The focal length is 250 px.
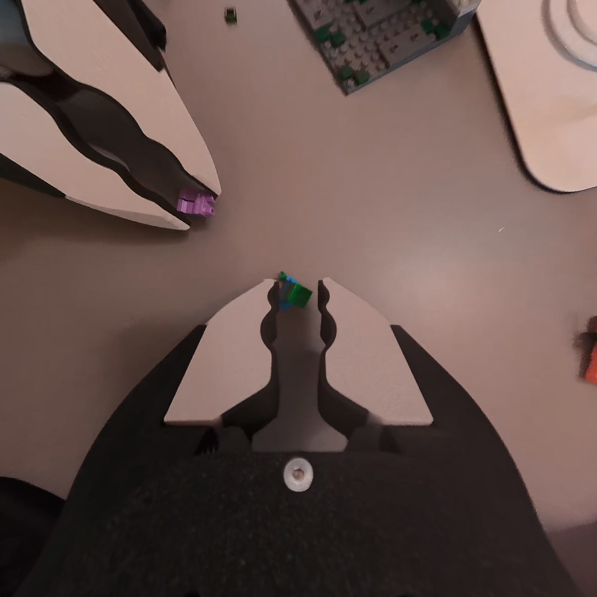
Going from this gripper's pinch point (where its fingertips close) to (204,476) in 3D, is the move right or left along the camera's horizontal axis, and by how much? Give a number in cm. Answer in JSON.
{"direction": "left", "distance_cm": 1.9}

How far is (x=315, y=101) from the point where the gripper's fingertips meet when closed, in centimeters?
13.6

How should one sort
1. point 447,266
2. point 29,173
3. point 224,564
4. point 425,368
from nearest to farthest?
point 224,564
point 425,368
point 29,173
point 447,266

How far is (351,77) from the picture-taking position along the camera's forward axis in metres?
0.175

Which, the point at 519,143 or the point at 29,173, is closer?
the point at 29,173

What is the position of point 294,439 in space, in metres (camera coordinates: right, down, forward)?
(-0.003, 0.093, 0.165)

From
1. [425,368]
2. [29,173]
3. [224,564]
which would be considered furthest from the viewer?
[29,173]

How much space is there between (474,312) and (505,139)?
0.403 feet

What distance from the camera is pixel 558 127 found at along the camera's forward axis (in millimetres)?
169

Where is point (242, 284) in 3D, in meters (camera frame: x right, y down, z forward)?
(-0.038, -0.010, 0.172)

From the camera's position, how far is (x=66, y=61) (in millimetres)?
95

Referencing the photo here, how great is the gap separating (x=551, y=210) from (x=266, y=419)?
22.6 cm

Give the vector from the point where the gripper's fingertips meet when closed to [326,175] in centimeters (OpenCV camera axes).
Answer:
(1.9, -7.7, 3.1)

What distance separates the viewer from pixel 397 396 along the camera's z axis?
68 mm

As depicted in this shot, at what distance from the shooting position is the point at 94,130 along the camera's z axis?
0.589ft

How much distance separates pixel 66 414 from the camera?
0.552 ft

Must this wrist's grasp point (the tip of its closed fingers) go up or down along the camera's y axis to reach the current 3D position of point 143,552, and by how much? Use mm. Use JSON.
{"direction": "down", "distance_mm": 49}

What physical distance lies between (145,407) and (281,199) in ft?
0.488

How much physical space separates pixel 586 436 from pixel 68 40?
0.334 metres

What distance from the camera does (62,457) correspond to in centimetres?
16.7

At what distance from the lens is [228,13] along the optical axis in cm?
18.0

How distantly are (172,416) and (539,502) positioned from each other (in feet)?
0.755

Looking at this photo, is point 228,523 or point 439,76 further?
point 439,76

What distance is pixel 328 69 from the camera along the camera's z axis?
0.586ft

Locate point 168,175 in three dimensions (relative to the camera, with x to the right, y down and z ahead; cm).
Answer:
(-9.2, -8.7, 17.7)

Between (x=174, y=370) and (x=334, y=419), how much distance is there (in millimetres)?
50

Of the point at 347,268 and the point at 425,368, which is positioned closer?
the point at 425,368
